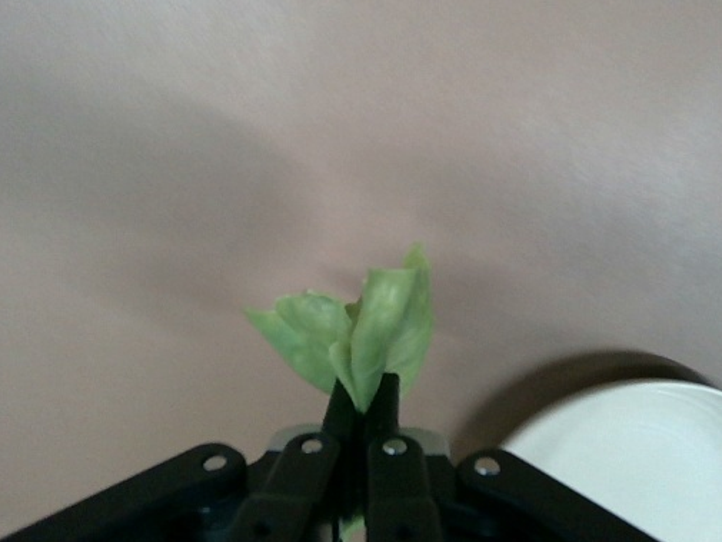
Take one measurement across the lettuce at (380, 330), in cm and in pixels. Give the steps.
Actual size ≈ 4.5 cm
Opposite edges: (291, 366), (431, 311)
Apparent size = sqrt((431 - 291)^2 + (366 - 311)^2) = 150 px
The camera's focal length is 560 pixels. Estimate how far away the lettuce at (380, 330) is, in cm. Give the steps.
Depth = focal length * actual size / apparent size = 560 * 4.5 / 150 = 16.8 cm
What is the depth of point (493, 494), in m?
0.10
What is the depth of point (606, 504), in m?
0.32
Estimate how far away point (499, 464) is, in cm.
10.9
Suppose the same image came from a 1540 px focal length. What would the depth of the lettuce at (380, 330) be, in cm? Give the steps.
Depth = focal length * actual size / apparent size = 1540 * 4.5 / 150 = 46.2 cm
